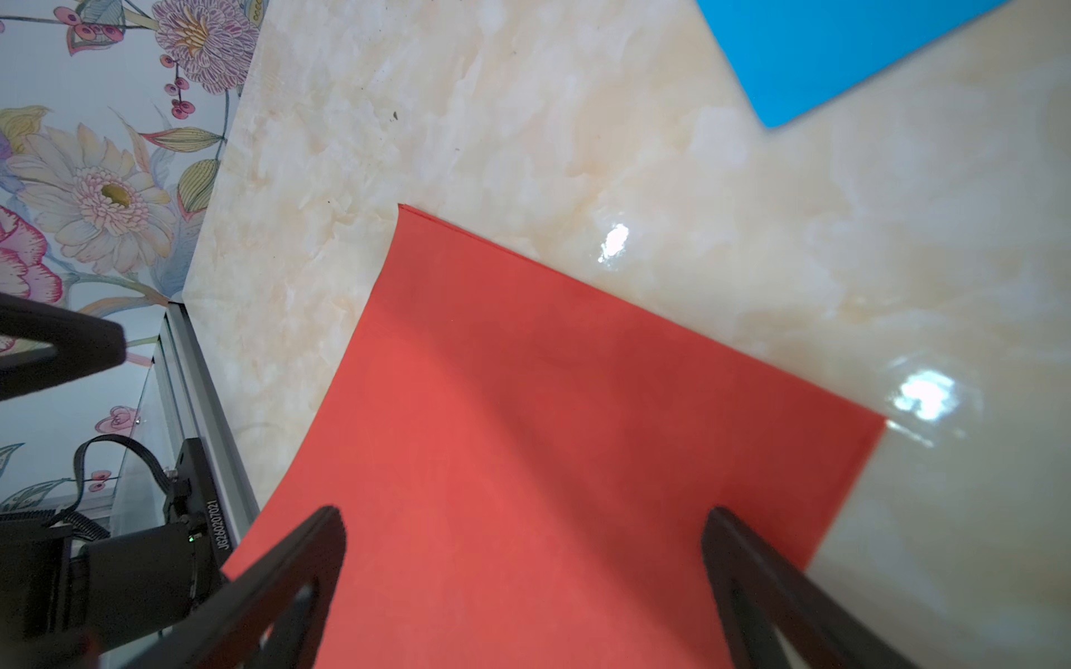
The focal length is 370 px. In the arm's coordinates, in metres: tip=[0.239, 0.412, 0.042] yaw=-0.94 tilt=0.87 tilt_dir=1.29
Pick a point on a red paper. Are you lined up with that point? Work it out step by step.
Red paper: pixel (533, 433)
Spot straight below the gripper: (575, 514)
Gap right in the image: about -0.015 m
Gap up in the image: about 0.022 m
Image right, in the arm's axes = (cos(yaw), sin(yaw)) = (cos(-0.94), sin(-0.94)) = (0.590, -0.808)
Image up, in the arm's axes = (-sin(yaw), cos(yaw)) = (0.808, 0.590)
Move = gap right * image right + gap up * image up = -0.015 * (0.590, -0.808) + 0.022 * (0.808, 0.590) = (0.009, 0.025) m
Goal = tip + move = (0.239, 0.412) + (0.009, 0.025) = (0.248, 0.437) m
Length of the move = sqrt(0.009^2 + 0.025^2) = 0.027 m
Lined up (within 0.02 m)? 0.027 >= 0.02, so no
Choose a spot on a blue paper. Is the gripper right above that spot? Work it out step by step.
Blue paper: pixel (801, 49)
Spot straight below the gripper: (575, 514)
Gap right in the image: about 0.068 m
Gap up in the image: about 0.117 m
Image right, in the arm's axes = (cos(yaw), sin(yaw)) = (cos(-0.94), sin(-0.94)) = (0.590, -0.808)
Image up, in the arm's axes = (-sin(yaw), cos(yaw)) = (0.808, 0.590)
Move = gap right * image right + gap up * image up = 0.068 * (0.590, -0.808) + 0.117 * (0.808, 0.590) = (0.135, 0.014) m
Goal = tip + move = (0.239, 0.412) + (0.135, 0.014) = (0.374, 0.426) m
Length of the move = sqrt(0.135^2 + 0.014^2) = 0.136 m
Lined up (within 0.02 m)? 0.136 >= 0.02, so no
